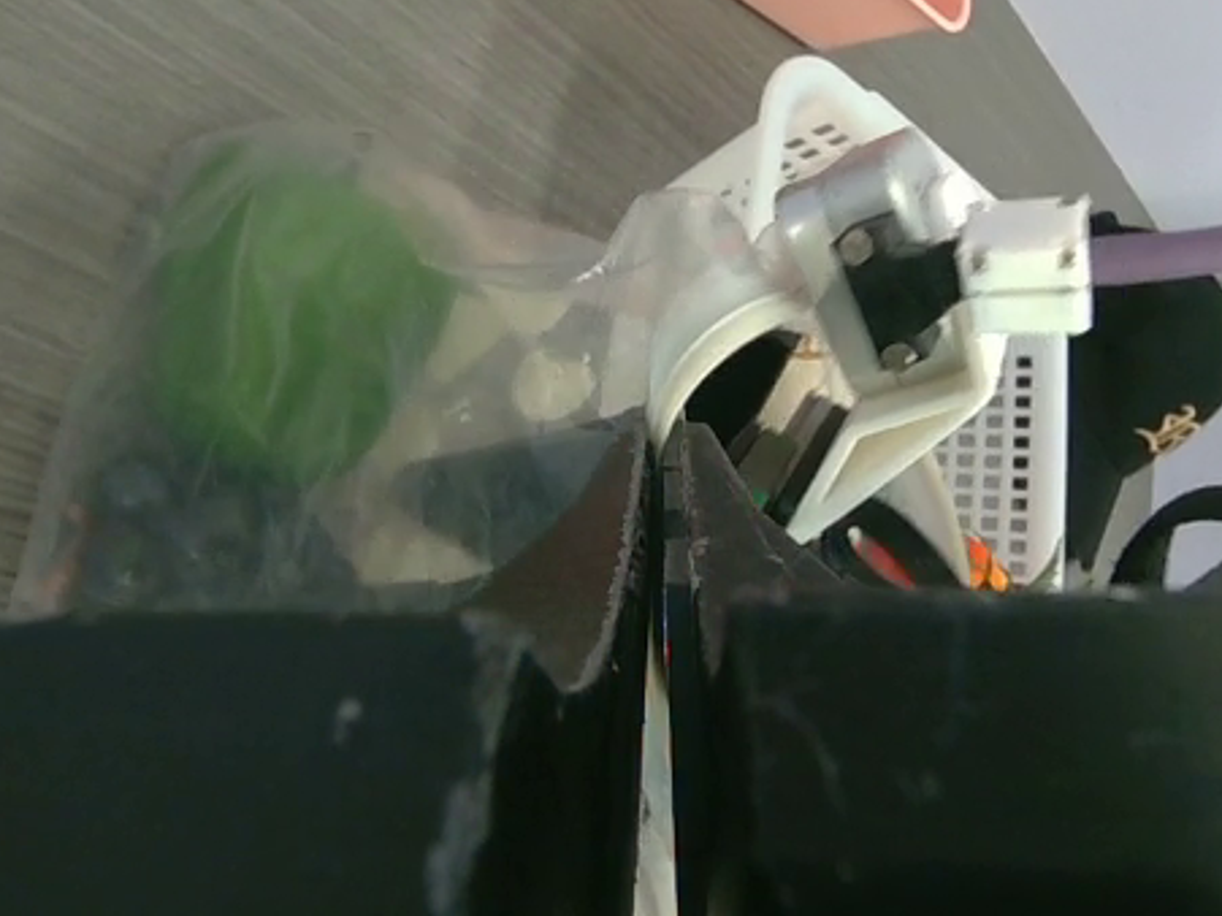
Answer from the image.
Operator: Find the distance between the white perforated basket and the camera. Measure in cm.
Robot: approximately 53.4 cm
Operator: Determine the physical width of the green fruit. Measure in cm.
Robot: approximately 7.9 cm
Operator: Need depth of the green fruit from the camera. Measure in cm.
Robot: approximately 32.1 cm
